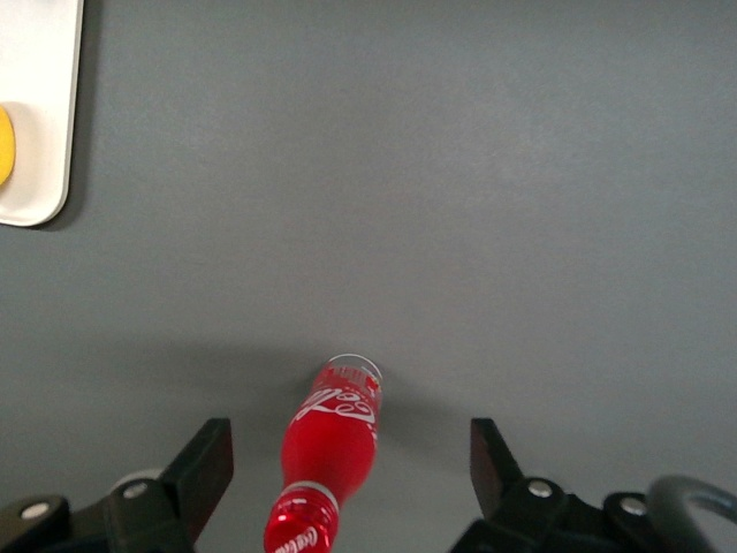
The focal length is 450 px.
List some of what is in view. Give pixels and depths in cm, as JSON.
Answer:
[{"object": "bottle", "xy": [334, 444], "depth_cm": 20.5}]

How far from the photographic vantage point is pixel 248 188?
34.0 centimetres

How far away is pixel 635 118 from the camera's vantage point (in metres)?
0.323

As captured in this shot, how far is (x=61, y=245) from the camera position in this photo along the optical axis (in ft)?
1.150

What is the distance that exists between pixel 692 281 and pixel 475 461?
0.958 ft

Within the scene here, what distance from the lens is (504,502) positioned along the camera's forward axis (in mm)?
93

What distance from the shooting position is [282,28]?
0.330 metres

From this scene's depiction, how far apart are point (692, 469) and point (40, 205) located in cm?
54.8

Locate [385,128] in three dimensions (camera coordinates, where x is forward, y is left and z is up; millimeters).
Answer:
(332, -8, 111)

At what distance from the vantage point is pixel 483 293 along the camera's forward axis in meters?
0.338

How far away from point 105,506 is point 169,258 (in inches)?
11.03

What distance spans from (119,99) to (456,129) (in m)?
0.260

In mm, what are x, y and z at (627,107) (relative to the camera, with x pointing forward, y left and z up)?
(322, -186, 124)

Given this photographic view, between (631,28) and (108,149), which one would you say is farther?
(108,149)

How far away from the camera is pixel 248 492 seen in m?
0.358

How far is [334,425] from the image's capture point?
216 millimetres
